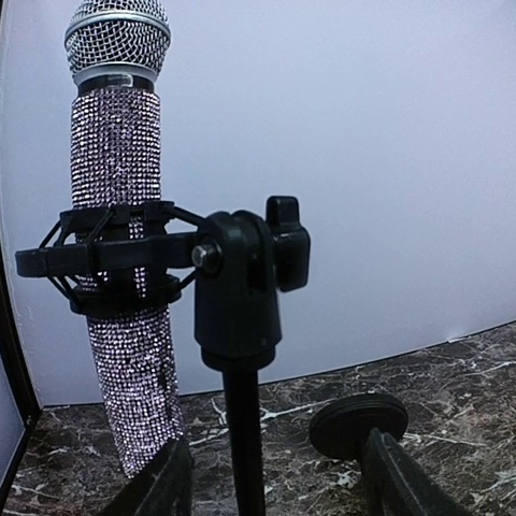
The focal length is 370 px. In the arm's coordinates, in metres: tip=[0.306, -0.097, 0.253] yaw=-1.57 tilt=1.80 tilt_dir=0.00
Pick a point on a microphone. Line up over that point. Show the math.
Microphone: pixel (118, 38)
Going straight down, the gripper lands: below the image
Error right in the image ≈ -0.065 m
Error up in the image ≈ 0.062 m
Image right, in the arm's axes = (cos(yaw), sin(yaw)) = (cos(-1.57), sin(-1.57)) = (0.001, -1.000)
Image up, in the arm's axes = (-sin(yaw), cos(yaw)) = (1.000, 0.001)
Move = error right * image right + error up * image up = -0.065 * (0.001, -1.000) + 0.062 * (1.000, 0.001) = (0.062, 0.065) m
Goal = tip + move = (0.306, -0.097) + (0.062, 0.065) = (0.368, -0.032) m
Length of the move = sqrt(0.062^2 + 0.065^2) = 0.090 m
Lined up already (within 0.02 m)? 0.090 >= 0.02, so no
